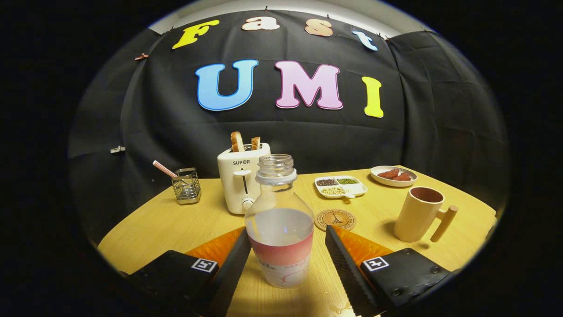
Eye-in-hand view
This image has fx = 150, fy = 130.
- Check whether the distance from the camera to the spot at pixel (405, 158) exceeds 700 millimeters. True or false?
- true
- Check whether the distance from the camera to the spot at pixel (203, 237) exceeds 100 millimeters. True or false?
- true
- Check whether the distance from the camera to the spot at pixel (377, 170) exceeds 300 millimeters. True or false?
- true
- Check whether the distance from the camera to the spot at pixel (377, 104) exceeds 570 millimeters. True or false?
- true
- Check whether the distance from the camera to the spot at pixel (363, 269) exceeds 31 millimeters. True or false?
- true
- Check whether the distance from the camera to the spot at pixel (341, 234) exceeds 200 millimeters. True or false?
- false
- What depth would a depth sensor at the camera report for the spot at pixel (398, 191)?
- ~380 millimeters
- What's the as-the-crow-flies distance from the spot at pixel (398, 191) to the spot at pixel (363, 269)?
- ~468 millimeters
